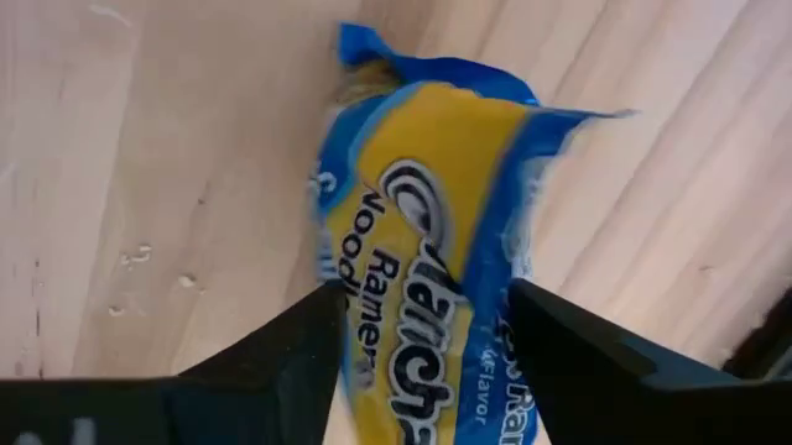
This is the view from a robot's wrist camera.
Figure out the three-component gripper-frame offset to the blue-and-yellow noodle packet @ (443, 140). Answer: right 0.1 inches / up 1.6 inches / back 0.0 inches
